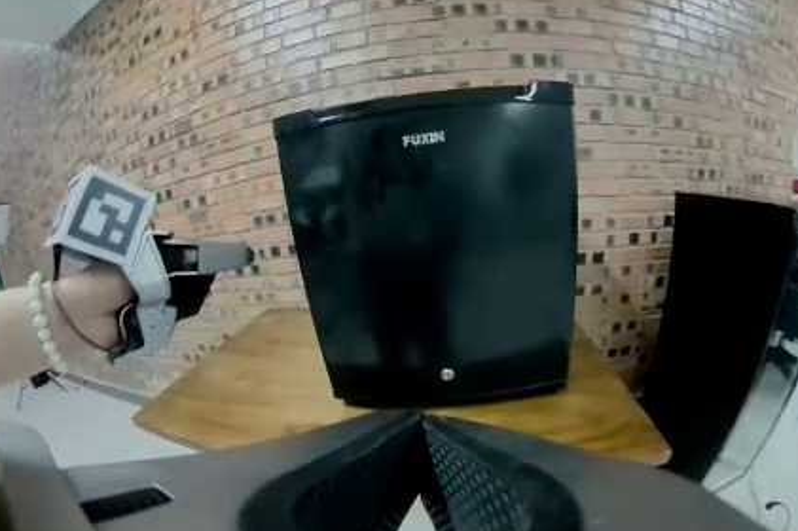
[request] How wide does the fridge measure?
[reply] Something like 40.4 cm.
